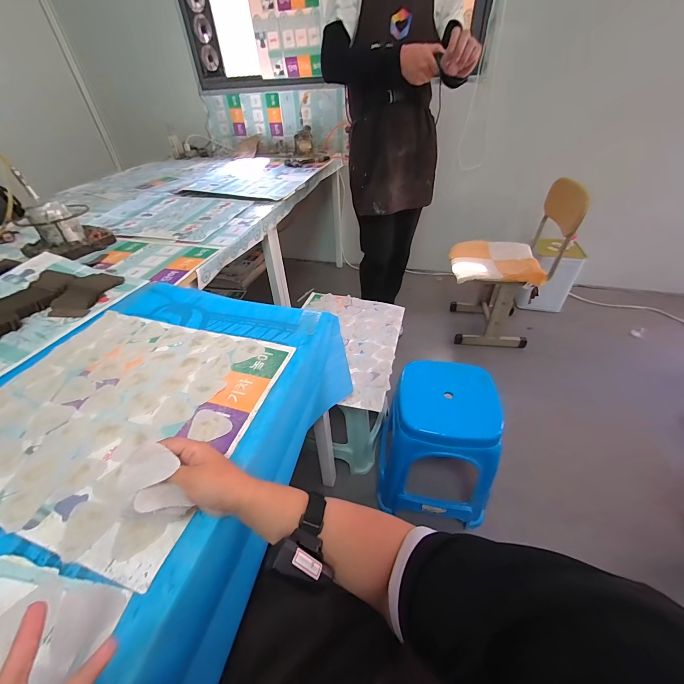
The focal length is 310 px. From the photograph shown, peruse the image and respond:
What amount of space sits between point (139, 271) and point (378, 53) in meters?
1.01

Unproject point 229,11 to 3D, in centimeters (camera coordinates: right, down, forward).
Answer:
(-56.7, -166.8, 158.0)

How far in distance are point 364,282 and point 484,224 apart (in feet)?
3.38

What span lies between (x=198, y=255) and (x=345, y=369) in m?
0.55

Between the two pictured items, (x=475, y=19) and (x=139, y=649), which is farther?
(x=475, y=19)

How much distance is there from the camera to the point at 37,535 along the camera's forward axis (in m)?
0.37

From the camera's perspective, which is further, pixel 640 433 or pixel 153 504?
pixel 640 433

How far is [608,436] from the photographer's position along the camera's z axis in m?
1.25

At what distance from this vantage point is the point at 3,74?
1695 millimetres

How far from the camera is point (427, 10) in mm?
986

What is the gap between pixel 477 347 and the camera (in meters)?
1.64

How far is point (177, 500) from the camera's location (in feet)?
1.09

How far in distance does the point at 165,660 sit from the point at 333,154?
83.15 inches

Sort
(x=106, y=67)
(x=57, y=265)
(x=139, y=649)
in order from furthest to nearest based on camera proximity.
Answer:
(x=106, y=67) > (x=57, y=265) > (x=139, y=649)

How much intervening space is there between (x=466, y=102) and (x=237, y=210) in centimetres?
122.9

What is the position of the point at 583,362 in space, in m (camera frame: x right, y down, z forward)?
(1.302, 0.111, 1.686)

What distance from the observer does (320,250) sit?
2.33m

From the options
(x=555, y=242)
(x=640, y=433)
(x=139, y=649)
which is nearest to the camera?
(x=139, y=649)

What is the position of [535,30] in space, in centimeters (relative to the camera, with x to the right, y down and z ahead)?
(78.5, -126.3, 127.0)

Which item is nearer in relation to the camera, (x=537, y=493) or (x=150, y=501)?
(x=150, y=501)

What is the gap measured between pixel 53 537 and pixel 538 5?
2.06 metres

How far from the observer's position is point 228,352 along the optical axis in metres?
0.59

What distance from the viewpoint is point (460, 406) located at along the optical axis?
87.3 centimetres
